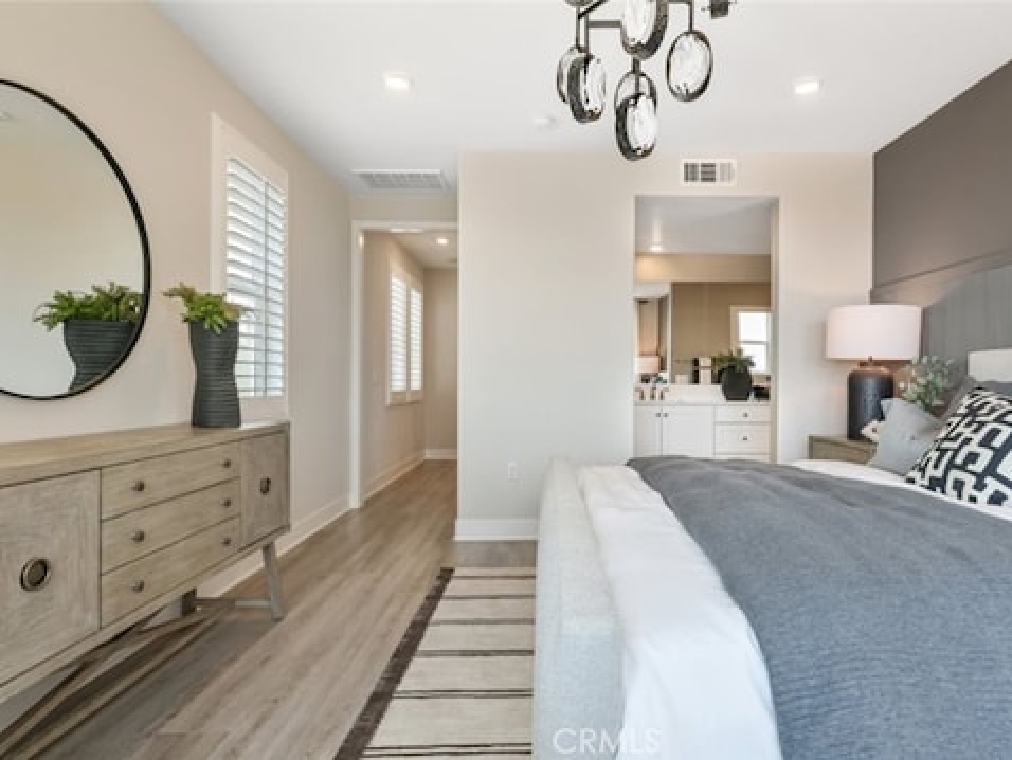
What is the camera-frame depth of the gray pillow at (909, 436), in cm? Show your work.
Opposite edges: (916, 405), (894, 473)
Actual size parallel to the image plane ~ 29.6 cm
Apparent size = sqrt((916 - 894)**2 + (473 - 405)**2) = 71 px
Focal length ~ 560 px
Depth = focal length * actual size / apparent size = 560 * 29.6 / 71 = 233.5 cm
